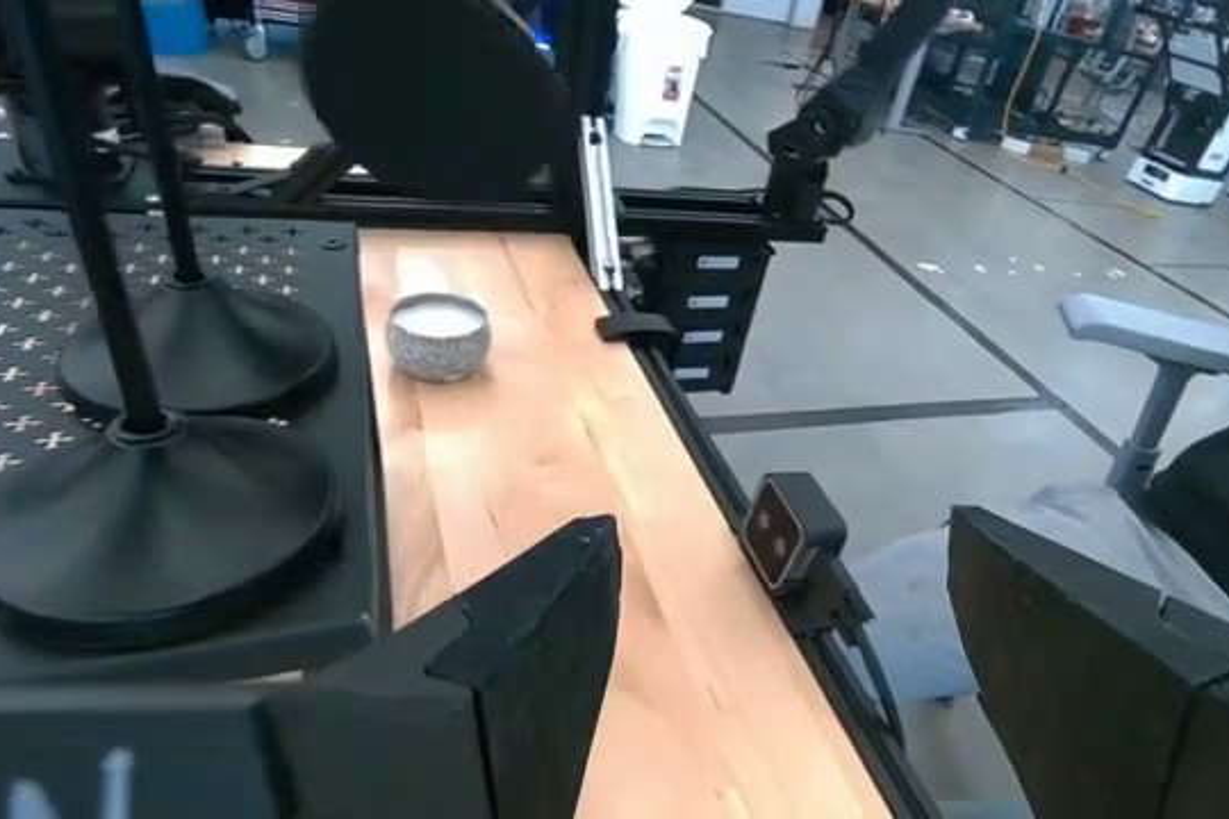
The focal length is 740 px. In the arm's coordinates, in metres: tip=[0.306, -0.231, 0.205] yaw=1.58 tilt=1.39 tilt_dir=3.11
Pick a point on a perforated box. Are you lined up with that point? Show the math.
Perforated box: at (44, 271)
Spot straight below the gripper: below the picture
Offset right in the picture: about -0.229 m
Offset up in the picture: about 0.148 m
Picture right, in the arm's axes = (cos(yaw), sin(yaw)) = (cos(1.58), sin(1.58)) = (-0.009, 1.000)
Picture up, in the arm's axes = (-sin(yaw), cos(yaw)) = (-1.000, -0.009)
Move = offset right * picture right + offset up * picture up = -0.229 * (-0.009, 1.000) + 0.148 * (-1.000, -0.009) = (-0.146, -0.230) m
Goal = tip + move = (0.306, -0.231) + (-0.146, -0.230) = (0.160, -0.461) m
Distance to move = sqrt((-0.146)^2 + (-0.230)^2) = 0.272 m
Lined up (within 0.02 m)? 0.272 >= 0.02, so no
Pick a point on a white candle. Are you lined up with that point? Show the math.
White candle: at (435, 326)
Spot straight below the gripper: below the picture
Offset right in the picture: about -0.161 m
Offset up in the picture: about 0.338 m
Picture right, in the arm's axes = (cos(yaw), sin(yaw)) = (cos(1.58), sin(1.58)) = (-0.009, 1.000)
Picture up, in the arm's axes = (-sin(yaw), cos(yaw)) = (-1.000, -0.009)
Move = offset right * picture right + offset up * picture up = -0.161 * (-0.009, 1.000) + 0.338 * (-1.000, -0.009) = (-0.337, -0.164) m
Goal = tip + move = (0.306, -0.231) + (-0.337, -0.164) = (-0.031, -0.395) m
Distance to move = sqrt((-0.337)^2 + (-0.164)^2) = 0.375 m
Lined up (within 0.02 m)? 0.375 >= 0.02, so no
